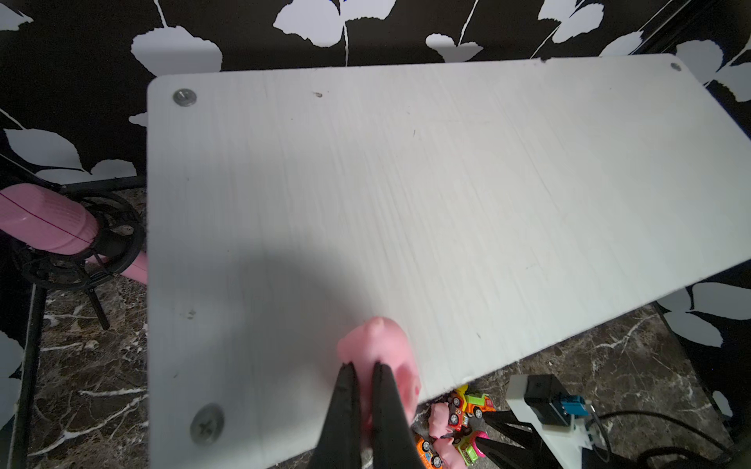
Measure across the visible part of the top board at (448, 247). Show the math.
Actual size ≈ 20.9 cm
Edges: (441, 64), (454, 386)
Size in pixels = √((454 − 441)² + (386 − 64)²) = 322 px
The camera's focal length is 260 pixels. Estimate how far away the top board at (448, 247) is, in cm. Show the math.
Depth = focal length × actual size ÷ size in pixels = 260 × 20.9 ÷ 322 = 16.9 cm
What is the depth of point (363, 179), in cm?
15.7
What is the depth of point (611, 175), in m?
0.20
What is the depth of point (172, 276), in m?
0.12
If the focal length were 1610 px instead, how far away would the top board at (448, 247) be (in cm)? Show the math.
Depth = focal length × actual size ÷ size in pixels = 1610 × 20.9 ÷ 322 = 104.5 cm
